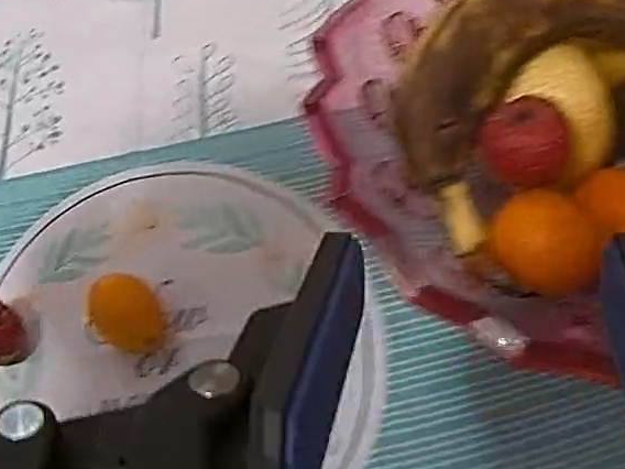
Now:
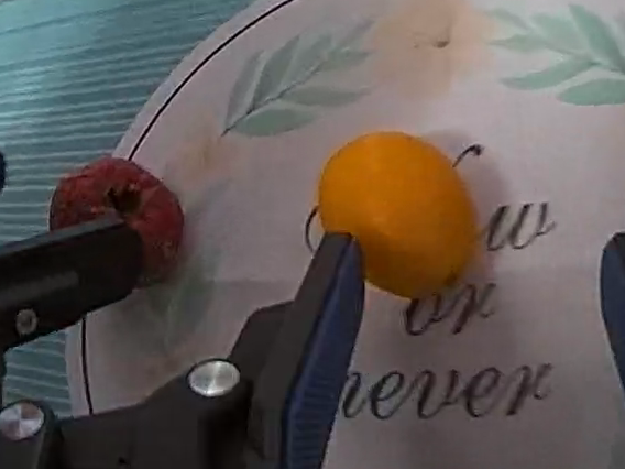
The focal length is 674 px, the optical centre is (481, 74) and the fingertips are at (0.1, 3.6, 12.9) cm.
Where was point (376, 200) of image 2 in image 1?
[115, 308]
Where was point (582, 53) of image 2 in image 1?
[220, 227]
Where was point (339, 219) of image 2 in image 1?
[99, 320]
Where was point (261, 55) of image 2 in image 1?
[57, 240]
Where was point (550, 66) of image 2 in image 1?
[203, 235]
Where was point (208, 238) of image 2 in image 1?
[37, 338]
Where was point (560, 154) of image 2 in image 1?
[209, 280]
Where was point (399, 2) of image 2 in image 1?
[127, 207]
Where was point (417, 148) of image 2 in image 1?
[136, 282]
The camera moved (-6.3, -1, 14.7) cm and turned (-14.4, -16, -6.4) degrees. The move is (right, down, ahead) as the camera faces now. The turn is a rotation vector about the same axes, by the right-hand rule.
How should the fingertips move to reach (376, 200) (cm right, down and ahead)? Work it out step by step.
Same point in image 1: (115, 308)
Lens distortion: too large to triangulate
Estimated depth ≈ 13.0 cm
Right of the camera = (x − centre x) × depth ÷ focal length = (376 − 481) × 13.0 ÷ 674 = -2.0 cm
Down from the camera = (y − centre y) × depth ÷ focal length = (200 − 74) × 13.0 ÷ 674 = 2.4 cm
Offset = (right, down, depth) − fingertips = (-2.0, 2.4, 13.0) − (0.1, 3.6, 12.9) = (-2.1, -1.2, 0.1) cm
Between the fingers? maybe
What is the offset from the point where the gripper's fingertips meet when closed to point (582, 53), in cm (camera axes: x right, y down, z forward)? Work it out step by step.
Same point in image 1: (220, 227)
Lens distortion: too large to triangulate
Estimated depth ≈ 17.1 cm
Right of the camera = (x − centre x) × depth ÷ focal length = (582 − 481) × 17.1 ÷ 674 = 2.6 cm
Down from the camera = (y − centre y) × depth ÷ focal length = (53 − 74) × 17.1 ÷ 674 = -0.5 cm
Offset = (right, down, depth) − fingertips = (2.6, -0.5, 17.1) − (0.1, 3.6, 12.9) = (2.5, -4.1, 4.2) cm
Between the fingers? no
